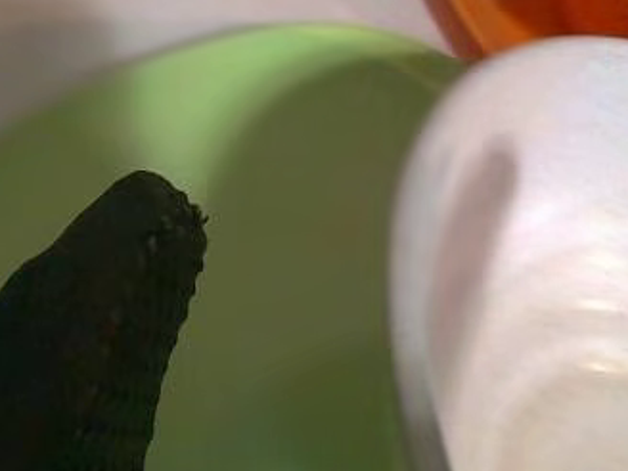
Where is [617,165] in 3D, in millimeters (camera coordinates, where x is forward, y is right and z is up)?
(157, 63, 14)

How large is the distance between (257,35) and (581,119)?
99 mm

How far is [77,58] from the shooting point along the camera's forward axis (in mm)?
194

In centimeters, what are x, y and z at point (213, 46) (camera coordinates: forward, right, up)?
(20.6, -2.7, 5.0)

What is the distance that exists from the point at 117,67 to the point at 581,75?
11.3cm

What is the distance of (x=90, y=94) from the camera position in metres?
0.183

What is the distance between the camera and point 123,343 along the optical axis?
0.074 m

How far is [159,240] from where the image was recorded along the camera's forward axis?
8.5 cm

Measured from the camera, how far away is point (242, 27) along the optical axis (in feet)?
0.731

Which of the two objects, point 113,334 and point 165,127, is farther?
point 165,127

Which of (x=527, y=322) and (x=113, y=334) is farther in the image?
(x=527, y=322)

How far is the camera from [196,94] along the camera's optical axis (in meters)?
0.192

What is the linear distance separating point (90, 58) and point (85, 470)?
147 millimetres

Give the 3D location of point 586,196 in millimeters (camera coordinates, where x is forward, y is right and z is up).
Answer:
(158, 56, 8)

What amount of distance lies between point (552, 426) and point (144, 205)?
0.108 m

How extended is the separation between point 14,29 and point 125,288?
143 millimetres

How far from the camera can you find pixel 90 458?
69 millimetres

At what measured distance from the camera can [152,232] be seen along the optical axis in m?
0.084

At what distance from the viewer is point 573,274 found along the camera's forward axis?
162mm

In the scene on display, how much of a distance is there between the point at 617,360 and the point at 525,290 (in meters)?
0.030
